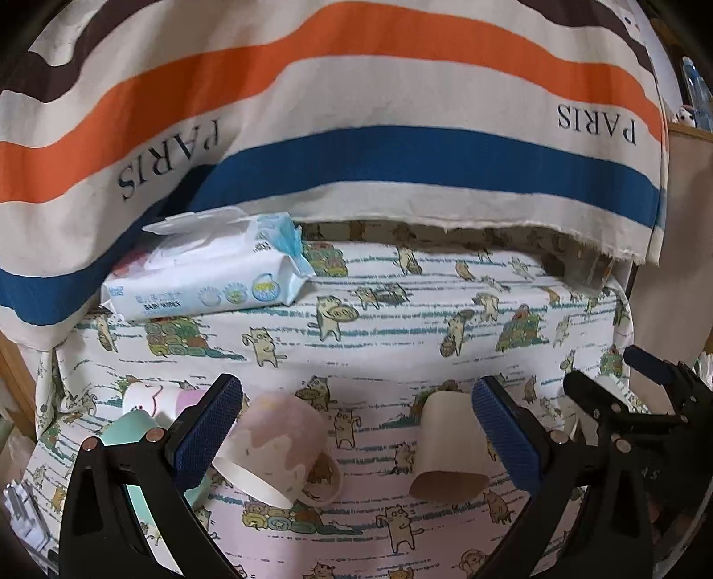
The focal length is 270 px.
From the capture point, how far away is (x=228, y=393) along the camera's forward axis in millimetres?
97

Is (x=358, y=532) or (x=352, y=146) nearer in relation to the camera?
(x=358, y=532)

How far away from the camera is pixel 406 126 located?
23.3cm

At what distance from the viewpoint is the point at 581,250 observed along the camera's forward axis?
28.5 centimetres

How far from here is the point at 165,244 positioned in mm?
233

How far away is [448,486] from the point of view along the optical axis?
0.195m

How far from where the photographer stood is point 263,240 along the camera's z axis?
0.223 metres

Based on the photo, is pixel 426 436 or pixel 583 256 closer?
pixel 426 436

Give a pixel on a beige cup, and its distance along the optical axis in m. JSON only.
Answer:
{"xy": [449, 450], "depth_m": 0.197}

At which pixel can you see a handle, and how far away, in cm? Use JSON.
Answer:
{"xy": [336, 485], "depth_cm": 21.9}

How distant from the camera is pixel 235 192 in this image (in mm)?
247

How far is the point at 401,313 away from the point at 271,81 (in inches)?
10.55

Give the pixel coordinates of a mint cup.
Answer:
(130, 429)

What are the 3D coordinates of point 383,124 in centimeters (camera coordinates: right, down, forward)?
(2.8, -17.1, 23.2)

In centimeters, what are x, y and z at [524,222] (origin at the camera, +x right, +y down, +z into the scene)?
(21.5, -9.4, 28.9)

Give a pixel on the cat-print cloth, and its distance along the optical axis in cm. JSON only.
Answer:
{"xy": [401, 325], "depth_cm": 26.1}

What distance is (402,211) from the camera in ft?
0.924

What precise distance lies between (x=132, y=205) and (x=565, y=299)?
51.1 centimetres

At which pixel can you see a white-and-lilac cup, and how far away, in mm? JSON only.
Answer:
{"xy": [155, 398], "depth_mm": 218}

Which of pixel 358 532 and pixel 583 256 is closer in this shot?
pixel 358 532

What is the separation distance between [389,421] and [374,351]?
104mm

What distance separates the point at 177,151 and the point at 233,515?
347 mm
